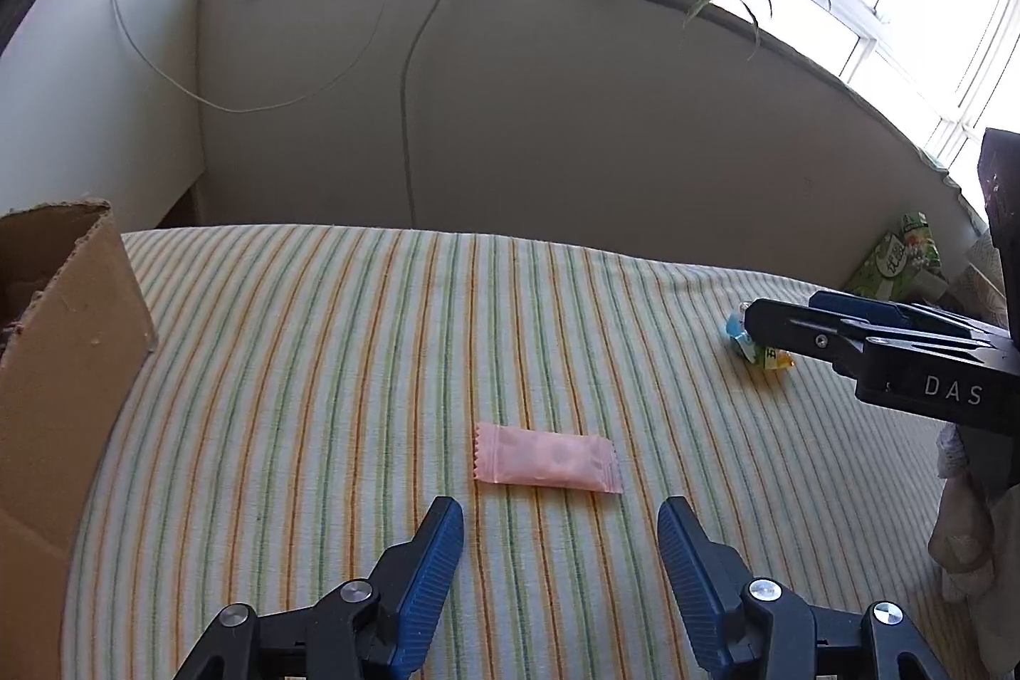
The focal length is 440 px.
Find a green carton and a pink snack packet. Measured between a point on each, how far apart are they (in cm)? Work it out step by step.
Green carton: pixel (898, 260), depth ≈ 64.9 cm
Pink snack packet: pixel (546, 461), depth ≈ 14.0 cm
Gap across the image ≈ 73.2 cm
Depth gap = 64.9 - 14.0 = 50.9 cm
Distance = √(gap across the image² + depth gap²) = √(73.2² + 50.9²) = 89.2 cm
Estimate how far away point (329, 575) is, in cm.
10.0
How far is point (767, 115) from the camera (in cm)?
47.2
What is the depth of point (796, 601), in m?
0.068
